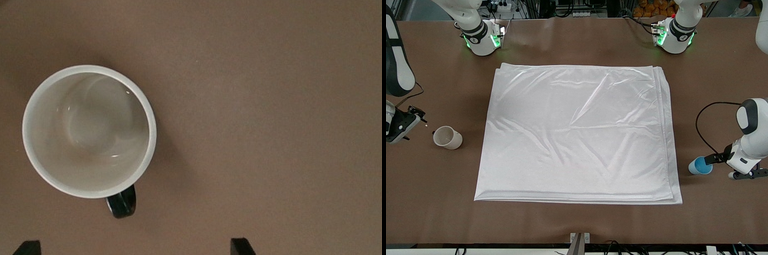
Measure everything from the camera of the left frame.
The mug near column 90, row 131 left of the gripper? (yes/no)
Yes.
find the forward offset of the mug near column 90, row 131 from the fingertips along the approach axis
I need it in meters. Roughly is fine.
0.16 meters.
